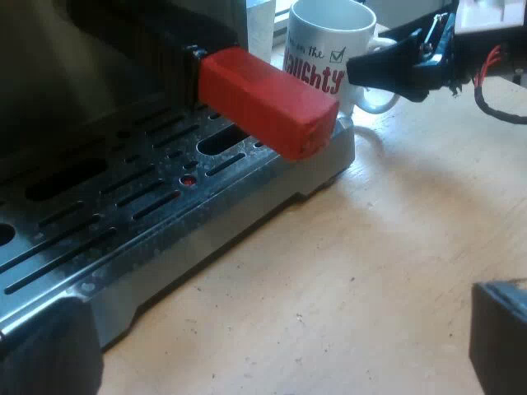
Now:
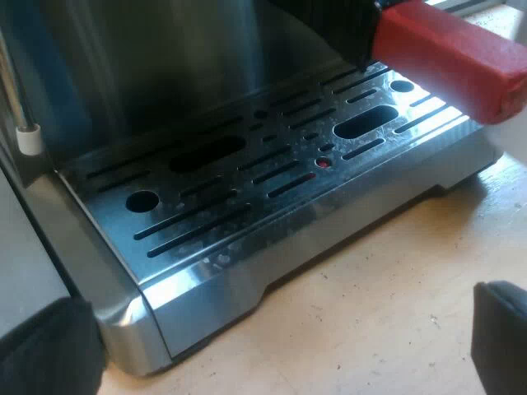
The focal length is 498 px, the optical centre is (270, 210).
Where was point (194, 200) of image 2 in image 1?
[54, 229]
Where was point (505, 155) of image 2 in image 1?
[357, 159]
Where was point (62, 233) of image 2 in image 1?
out of view
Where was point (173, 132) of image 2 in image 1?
[29, 158]
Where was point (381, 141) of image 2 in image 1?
[242, 155]
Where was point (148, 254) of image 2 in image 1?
[5, 291]
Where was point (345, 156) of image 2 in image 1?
[209, 173]
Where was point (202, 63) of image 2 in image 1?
[54, 87]
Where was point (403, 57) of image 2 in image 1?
[222, 101]
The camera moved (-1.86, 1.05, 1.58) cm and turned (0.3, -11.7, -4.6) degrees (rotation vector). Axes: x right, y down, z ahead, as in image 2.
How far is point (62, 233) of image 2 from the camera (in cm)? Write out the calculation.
Match in image 1: out of view, so can't triangulate
Depth ~ 27.3 cm
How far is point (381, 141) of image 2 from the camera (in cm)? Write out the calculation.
Match in image 1: (242, 155)
Lens distortion: small
Without the rotation = (242, 155) rotated by (-0.3, 11.7, 4.6) degrees = (349, 159)
Shift in x = 349 - 381 = -32 px
Pixels from centre = 349 - 270 = 79 px
Depth = (focal length * move right - pixels from centre * move ahead) / shift = (498 * (-1.86) - 79 * 1.58) / (-32) = (-926.28 - 124.82) / (-32) = -1051.1 / (-32) = 32.8 cm
